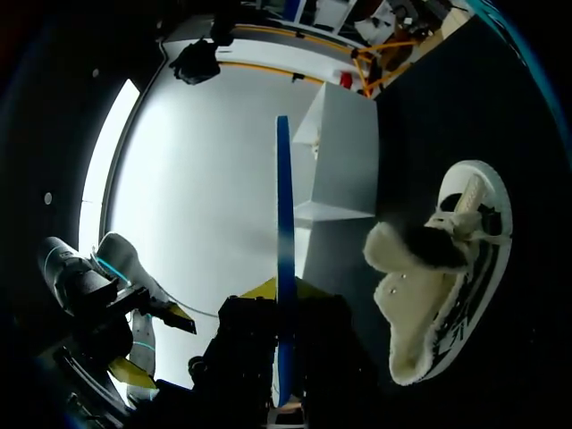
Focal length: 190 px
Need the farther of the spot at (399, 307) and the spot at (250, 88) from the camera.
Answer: spot at (250, 88)
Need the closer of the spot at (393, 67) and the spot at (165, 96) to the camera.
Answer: spot at (393, 67)
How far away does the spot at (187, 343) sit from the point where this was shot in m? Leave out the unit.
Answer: 1.35
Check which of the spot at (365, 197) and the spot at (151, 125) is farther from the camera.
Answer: spot at (151, 125)
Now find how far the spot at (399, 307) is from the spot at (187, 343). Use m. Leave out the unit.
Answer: 2.03
